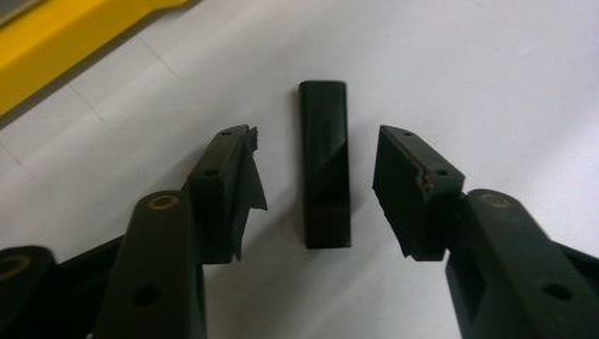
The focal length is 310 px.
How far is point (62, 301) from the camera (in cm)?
6.0
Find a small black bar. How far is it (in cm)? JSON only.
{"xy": [322, 106], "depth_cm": 11.2}
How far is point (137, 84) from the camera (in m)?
0.12
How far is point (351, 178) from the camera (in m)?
0.12
